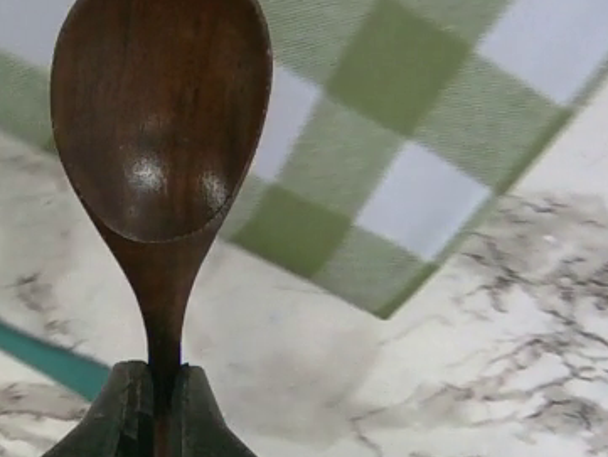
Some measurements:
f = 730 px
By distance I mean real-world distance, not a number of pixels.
The straight-line distance between point <273, 194> and point <583, 387> is 5.9 inches.
Given point <96, 304> and point <588, 402>, the farther one from the lens is point <588, 402>.
Of the two, point <379, 257> and point <110, 117>, the farther is point <379, 257>.
The camera depth at point <504, 51> is 6.9 inches.
The distance from point <96, 304> to point <588, 402> is 6.9 inches.
